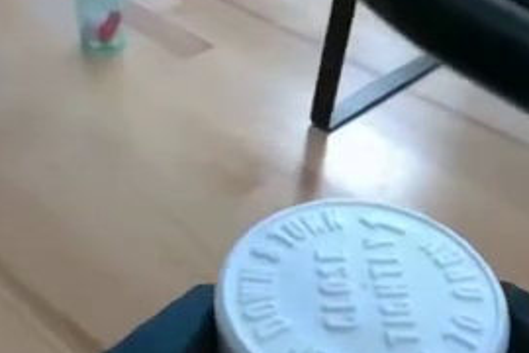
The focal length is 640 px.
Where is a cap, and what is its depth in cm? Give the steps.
Pixel: (361, 322)
Edge pixels: (222, 346), (506, 346)
Span in pixels = 506 − 222 = 284 px
True span ≈ 3.8 cm
Distance from the camera = focal length × true span ÷ span in pixels = 640 × 3.8 ÷ 284 = 8.6 cm
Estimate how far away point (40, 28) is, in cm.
33.1
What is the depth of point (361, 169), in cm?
27.3
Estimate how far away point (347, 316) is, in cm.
8.8
